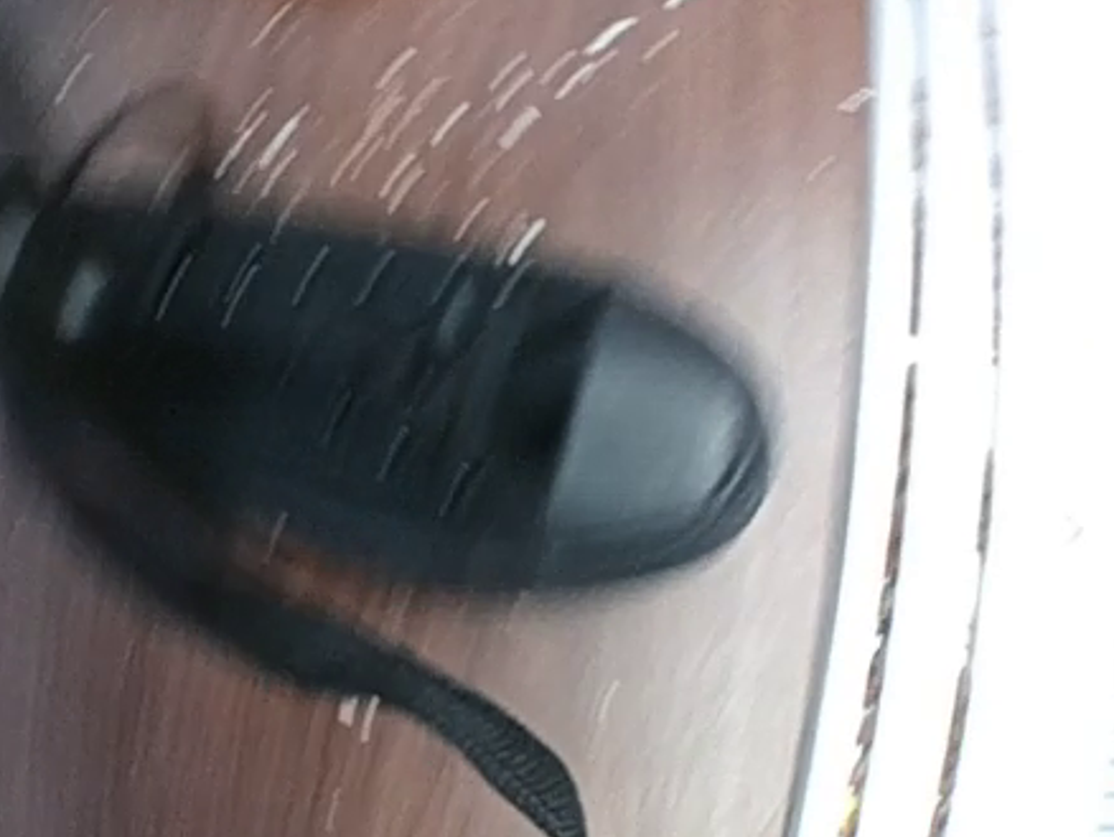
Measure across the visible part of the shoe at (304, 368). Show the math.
Real size ≈ 8.2 cm
Edges: (262, 533), (342, 225)
Size in pixels = √((342 − 262)² + (533 − 225)²) = 318 px
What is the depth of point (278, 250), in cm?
19.5
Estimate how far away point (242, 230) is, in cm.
19.7
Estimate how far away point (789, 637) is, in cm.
23.1
